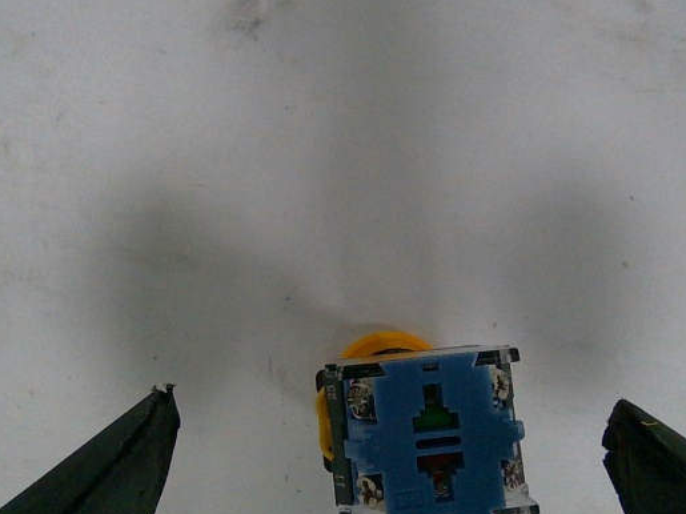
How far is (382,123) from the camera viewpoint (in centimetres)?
17.9

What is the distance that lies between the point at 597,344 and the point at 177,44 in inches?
6.70

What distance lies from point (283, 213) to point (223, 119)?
3.8cm

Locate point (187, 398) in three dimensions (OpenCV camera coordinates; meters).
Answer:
(-0.048, 0.044, 0.162)

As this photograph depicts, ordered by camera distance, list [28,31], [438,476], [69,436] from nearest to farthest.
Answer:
[438,476] < [69,436] < [28,31]

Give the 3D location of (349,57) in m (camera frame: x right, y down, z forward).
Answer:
(0.002, -0.067, 0.183)

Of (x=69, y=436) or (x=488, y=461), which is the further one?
(x=69, y=436)

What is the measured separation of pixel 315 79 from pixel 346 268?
6.5 cm

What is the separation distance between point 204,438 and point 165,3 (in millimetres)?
145

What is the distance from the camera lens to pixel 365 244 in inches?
6.78

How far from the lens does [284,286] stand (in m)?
0.17

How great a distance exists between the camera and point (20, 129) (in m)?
0.17

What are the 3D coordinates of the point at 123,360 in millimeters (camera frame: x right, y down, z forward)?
(-69, 32, 163)

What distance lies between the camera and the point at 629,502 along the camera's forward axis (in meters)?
0.09

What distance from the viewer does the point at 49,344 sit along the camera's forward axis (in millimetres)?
163

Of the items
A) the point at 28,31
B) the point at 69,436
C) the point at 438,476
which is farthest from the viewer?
the point at 28,31

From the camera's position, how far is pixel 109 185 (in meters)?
0.17

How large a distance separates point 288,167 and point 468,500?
0.390ft

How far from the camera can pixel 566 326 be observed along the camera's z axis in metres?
0.17

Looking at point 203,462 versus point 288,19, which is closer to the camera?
point 203,462

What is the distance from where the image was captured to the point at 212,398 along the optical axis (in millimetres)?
162

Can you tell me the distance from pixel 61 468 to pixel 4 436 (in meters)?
0.11

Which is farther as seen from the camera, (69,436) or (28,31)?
(28,31)
